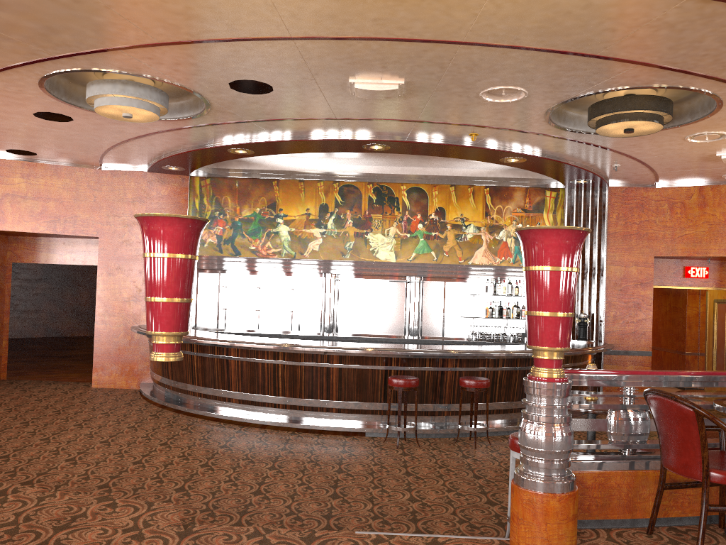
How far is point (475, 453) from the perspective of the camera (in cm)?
678

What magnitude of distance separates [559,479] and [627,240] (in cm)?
790

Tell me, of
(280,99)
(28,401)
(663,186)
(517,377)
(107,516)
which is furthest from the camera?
(663,186)

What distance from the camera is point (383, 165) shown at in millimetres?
10399

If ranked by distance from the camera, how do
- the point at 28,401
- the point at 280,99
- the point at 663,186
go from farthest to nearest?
the point at 663,186 → the point at 28,401 → the point at 280,99

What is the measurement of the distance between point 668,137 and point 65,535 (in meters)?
7.13

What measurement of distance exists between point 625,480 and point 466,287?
7.17 meters

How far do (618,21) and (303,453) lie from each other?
4810 millimetres

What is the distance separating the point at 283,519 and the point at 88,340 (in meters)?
17.1

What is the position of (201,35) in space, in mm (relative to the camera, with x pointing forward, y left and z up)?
(4852, 1245, 1892)

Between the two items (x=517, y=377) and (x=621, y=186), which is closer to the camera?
(x=517, y=377)

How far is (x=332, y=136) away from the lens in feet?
25.3

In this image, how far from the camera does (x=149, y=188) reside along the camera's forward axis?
406 inches

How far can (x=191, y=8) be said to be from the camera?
4.39 metres

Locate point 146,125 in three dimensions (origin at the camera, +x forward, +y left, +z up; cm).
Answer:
(761, 262, 188)

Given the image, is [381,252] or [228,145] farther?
[381,252]

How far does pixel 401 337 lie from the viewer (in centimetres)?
1049

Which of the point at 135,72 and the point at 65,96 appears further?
the point at 65,96

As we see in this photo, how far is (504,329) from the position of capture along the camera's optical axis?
10.2 metres

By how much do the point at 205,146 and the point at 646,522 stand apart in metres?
6.90

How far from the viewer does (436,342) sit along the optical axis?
33.3ft

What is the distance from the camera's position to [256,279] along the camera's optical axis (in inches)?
422

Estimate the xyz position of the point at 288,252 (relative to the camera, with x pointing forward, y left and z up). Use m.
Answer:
(10.50, 1.25, 0.48)
